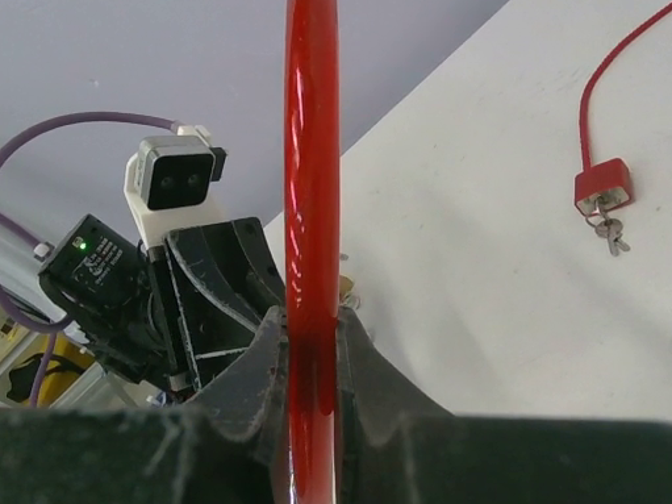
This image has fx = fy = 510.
true distance pixel 467,128 to pixel 432,333 (m): 0.267
true distance pixel 126,83 to pixel 483,245 (m): 0.574
true distance pixel 5,184 to pixel 53,237 (m): 0.104
estimated depth of pixel 467,128 (m): 0.564
distance camera to pixel 483,245 (m): 0.423
depth at pixel 175,58 (m): 0.726
